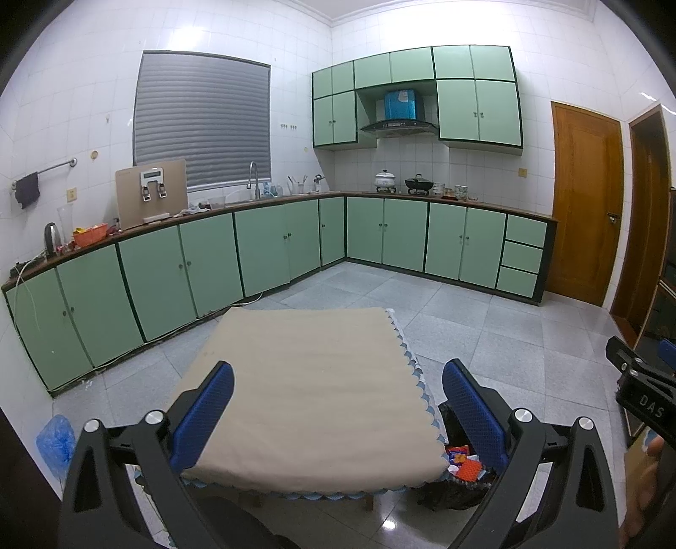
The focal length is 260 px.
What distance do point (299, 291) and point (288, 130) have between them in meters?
1.759

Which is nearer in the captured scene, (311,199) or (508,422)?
(508,422)

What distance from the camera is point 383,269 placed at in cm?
264.0

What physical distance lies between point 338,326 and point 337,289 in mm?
1482

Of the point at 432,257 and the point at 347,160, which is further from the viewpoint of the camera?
the point at 347,160

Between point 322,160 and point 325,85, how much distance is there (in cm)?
96.1

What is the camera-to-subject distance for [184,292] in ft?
4.916

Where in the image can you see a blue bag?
(55, 439)

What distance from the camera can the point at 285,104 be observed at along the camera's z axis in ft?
7.331

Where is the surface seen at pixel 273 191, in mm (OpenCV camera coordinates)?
(-662, -982, 2455)

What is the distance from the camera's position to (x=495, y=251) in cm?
185.5

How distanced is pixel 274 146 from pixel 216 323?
1.834m

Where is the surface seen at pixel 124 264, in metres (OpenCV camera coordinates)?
(-1.242, -0.132, 1.119)

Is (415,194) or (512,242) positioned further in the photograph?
(415,194)

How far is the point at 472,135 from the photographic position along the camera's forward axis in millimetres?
1690

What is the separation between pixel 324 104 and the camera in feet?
7.924

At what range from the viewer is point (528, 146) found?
66.56 inches

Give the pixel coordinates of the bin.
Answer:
[456, 469]

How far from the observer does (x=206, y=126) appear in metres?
1.680
